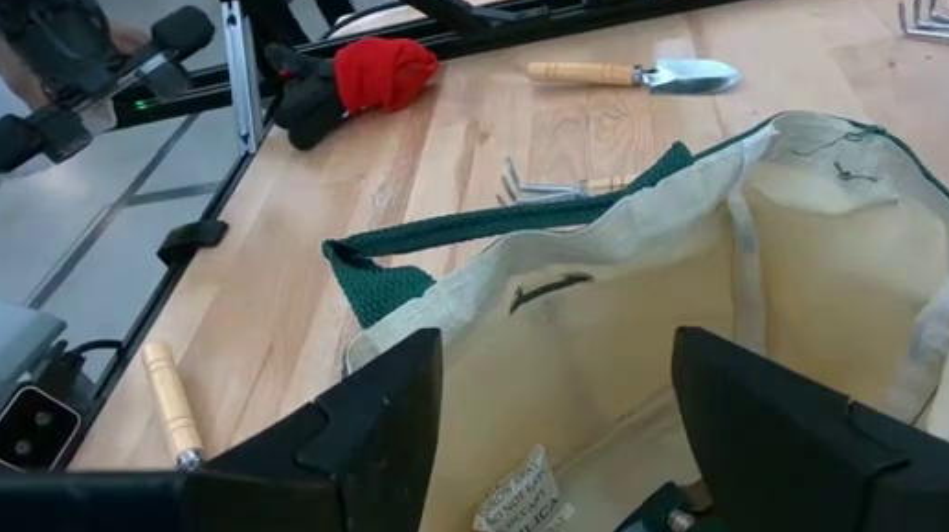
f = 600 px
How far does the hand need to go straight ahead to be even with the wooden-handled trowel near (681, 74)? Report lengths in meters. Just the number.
0.397
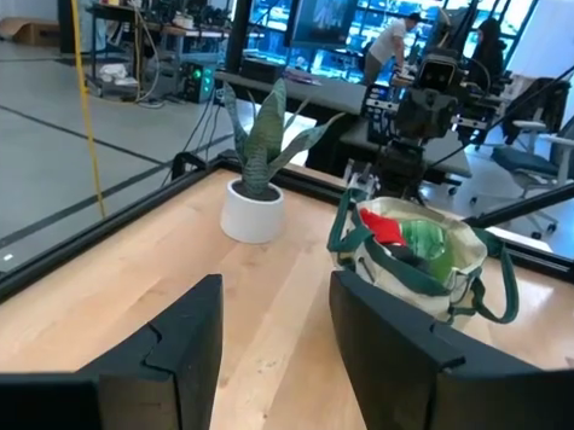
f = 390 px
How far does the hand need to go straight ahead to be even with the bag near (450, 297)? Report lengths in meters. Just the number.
0.227
